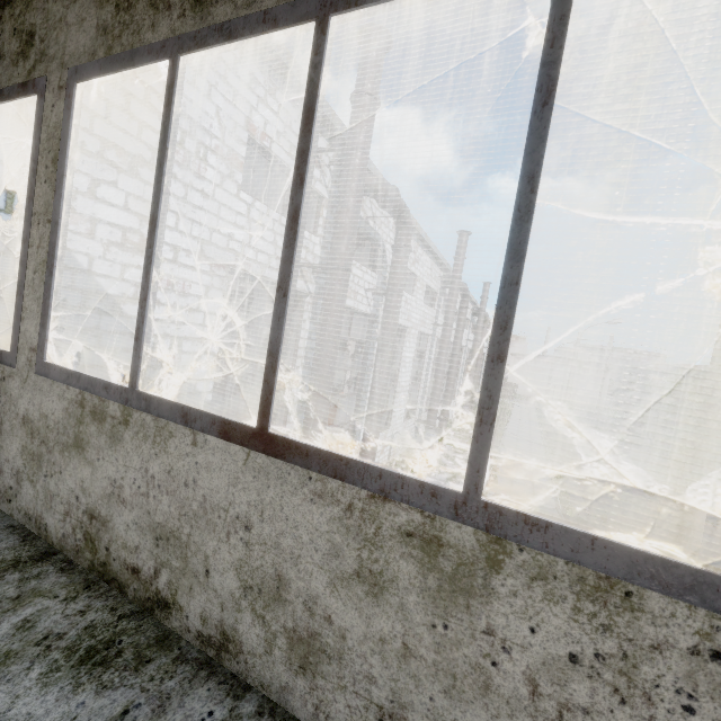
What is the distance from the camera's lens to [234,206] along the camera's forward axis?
22.6 ft

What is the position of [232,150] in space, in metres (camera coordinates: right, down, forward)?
(-2.35, -3.85, 6.61)

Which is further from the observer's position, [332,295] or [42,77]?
[332,295]

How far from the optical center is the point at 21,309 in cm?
194

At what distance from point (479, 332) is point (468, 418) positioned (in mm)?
7935

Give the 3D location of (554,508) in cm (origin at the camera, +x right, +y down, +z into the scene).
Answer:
(853, 650, 1583)

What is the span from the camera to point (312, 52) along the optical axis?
3.91ft

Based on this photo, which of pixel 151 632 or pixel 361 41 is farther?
pixel 361 41

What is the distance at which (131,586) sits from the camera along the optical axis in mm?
1527

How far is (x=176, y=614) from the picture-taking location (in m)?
1.41

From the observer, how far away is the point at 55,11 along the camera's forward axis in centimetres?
185

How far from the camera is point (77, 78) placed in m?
1.76

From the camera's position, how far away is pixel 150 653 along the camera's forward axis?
4.29 feet

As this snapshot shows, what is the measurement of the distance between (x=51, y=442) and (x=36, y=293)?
77 cm

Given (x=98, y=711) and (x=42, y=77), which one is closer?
(x=98, y=711)

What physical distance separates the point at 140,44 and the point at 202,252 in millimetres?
5215

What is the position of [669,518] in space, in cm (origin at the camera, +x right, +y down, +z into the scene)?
(1446, 740, 1686)

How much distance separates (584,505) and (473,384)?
20.6 m

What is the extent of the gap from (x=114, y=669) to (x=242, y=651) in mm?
429

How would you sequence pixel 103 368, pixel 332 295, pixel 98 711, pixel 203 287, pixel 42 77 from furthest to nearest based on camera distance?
pixel 332 295
pixel 203 287
pixel 103 368
pixel 42 77
pixel 98 711

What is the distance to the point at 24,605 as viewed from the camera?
4.67 ft

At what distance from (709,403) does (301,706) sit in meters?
8.14

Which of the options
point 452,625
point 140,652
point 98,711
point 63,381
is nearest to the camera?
point 452,625
